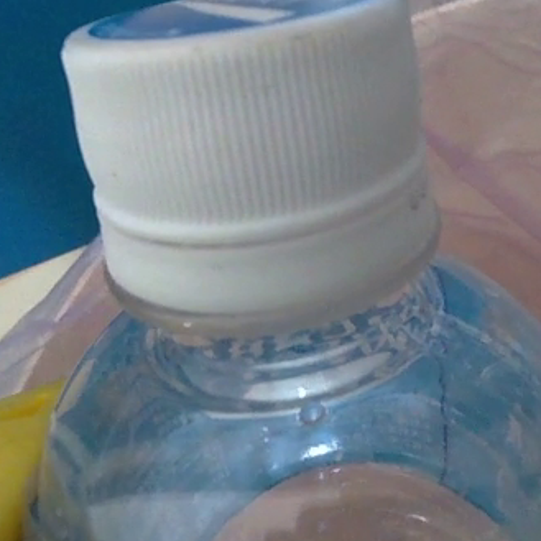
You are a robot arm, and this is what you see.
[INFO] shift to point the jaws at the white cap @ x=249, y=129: left by 0.7 centimeters; up by 5.1 centimeters
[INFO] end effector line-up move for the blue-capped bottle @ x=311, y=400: left by 0.2 centimeters; up by 2.7 centimeters
